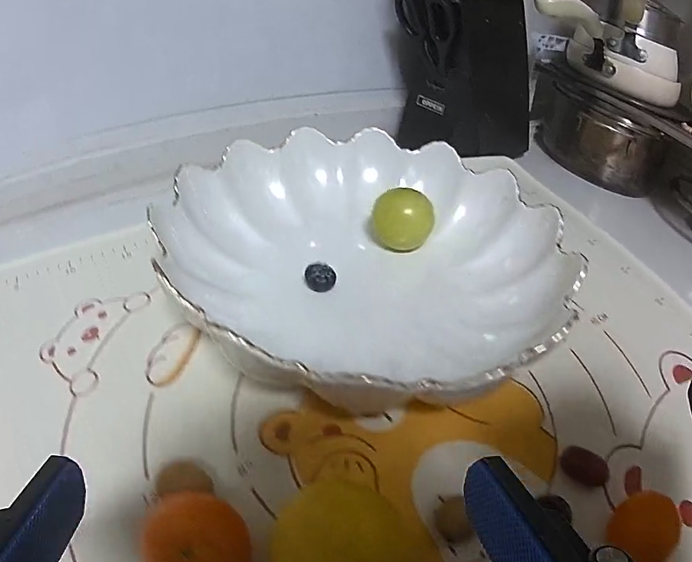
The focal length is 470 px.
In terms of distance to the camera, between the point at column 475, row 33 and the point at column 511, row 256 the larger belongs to the point at column 475, row 33.
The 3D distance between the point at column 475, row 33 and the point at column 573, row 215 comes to 0.223 m.
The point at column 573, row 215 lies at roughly 0.493 m from the camera.
